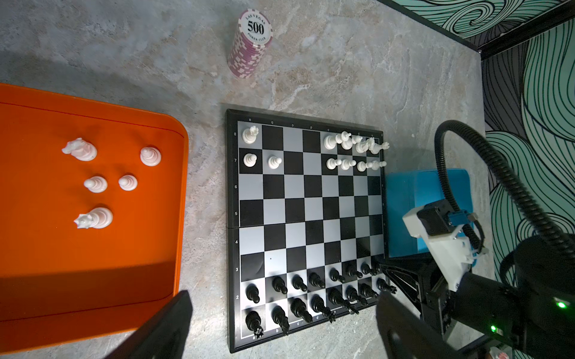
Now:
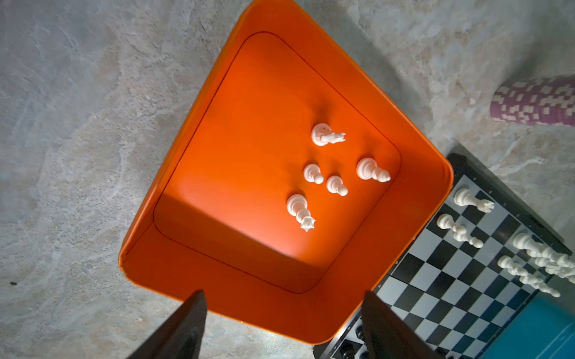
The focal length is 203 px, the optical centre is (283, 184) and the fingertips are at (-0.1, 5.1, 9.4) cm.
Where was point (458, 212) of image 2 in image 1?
[257, 148]
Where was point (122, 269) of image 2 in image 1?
out of view
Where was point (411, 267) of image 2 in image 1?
[254, 209]
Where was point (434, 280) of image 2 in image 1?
[285, 209]
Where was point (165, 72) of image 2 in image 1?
out of view
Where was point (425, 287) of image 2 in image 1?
[282, 219]
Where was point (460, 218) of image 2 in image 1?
[264, 152]
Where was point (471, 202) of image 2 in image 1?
[262, 136]
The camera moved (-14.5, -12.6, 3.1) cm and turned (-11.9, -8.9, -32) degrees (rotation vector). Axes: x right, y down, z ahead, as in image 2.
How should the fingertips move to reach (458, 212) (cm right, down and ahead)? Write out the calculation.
Same point in image 1: (257, 148)
Lens distortion: small
Corrected for the turn = (257, 148) rotated by (11.9, 8.9, 32) degrees = (323, 104)
Shift in x = 323 − 458 = -135 px
Pixels from centre = 323 − 283 = 40 px
Depth = (focal length × move right − pixels from centre × move ahead) ÷ shift = (203 × (-14.5) − 40 × 3.1) ÷ (-135) = (-2943.5 − 124) ÷ (-135) = -3067.5 ÷ (-135) = 22.7 cm
Right of the camera ≈ 19.7 cm
Down from the camera ≈ 3.0 cm
From the fingertips = (right, down, depth) − fingertips = (19.7, 3.0, 22.7) − (-0.1, 5.1, 9.4) = (19.8, -2.1, 13.3) cm
Would the fingertips close on that exact spot? no
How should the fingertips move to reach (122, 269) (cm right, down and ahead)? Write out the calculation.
Same point in image 1: out of view, so can't triangulate
Estimated depth ≈ 12.5 cm
Right of the camera ≈ -10.0 cm
Down from the camera ≈ 4.9 cm
From the fingertips = (right, down, depth) − fingertips = (-10.0, 4.9, 12.5) − (-0.1, 5.1, 9.4) = (-9.9, -0.2, 3.1) cm
Would the fingertips close on that exact spot? no
